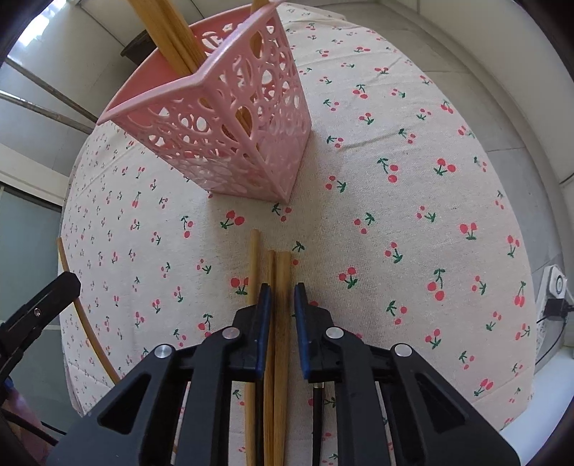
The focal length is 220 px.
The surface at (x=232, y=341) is 5.8 cm above the table.
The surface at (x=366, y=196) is 0.0 cm above the table.
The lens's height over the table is 12.8 cm.
